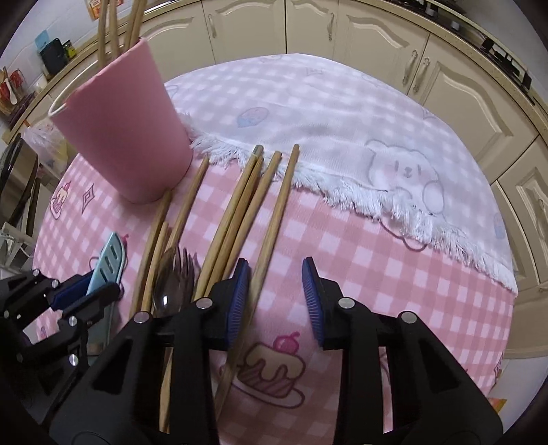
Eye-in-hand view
The white fringed cloth at pixel (325, 120) closer than 10cm to the lens?
A: Yes B: No
B: No
What's the depth to the surface at (293, 259)?
A: 8.4cm B: 19.8cm C: 12.9cm
C: 12.9cm
How far does the pink cup at pixel (127, 137) lie from the point of view of this shot?
A: 5.9cm B: 9.8cm
B: 9.8cm
Tell me the distance from the viewpoint to the metal spork at pixel (178, 274).
A: 12.1cm B: 26.3cm C: 2.6cm D: 5.6cm
A: 12.1cm
At what distance from the camera does the light blue flat utensil at pixel (110, 253) appear?
A: 21.4cm B: 11.9cm C: 6.6cm
B: 11.9cm
Please identify which of the surface at (303, 242) and the surface at (172, 190) is nearest the camera.
A: the surface at (172, 190) B: the surface at (303, 242)
B: the surface at (303, 242)
Taking 7cm as the threshold, is the surface at (456, 219) beyond it from the camera?
A: No B: Yes
B: Yes
Give me the depth of the surface at (191, 290).
A: 11.6cm B: 5.1cm C: 7.7cm
A: 11.6cm
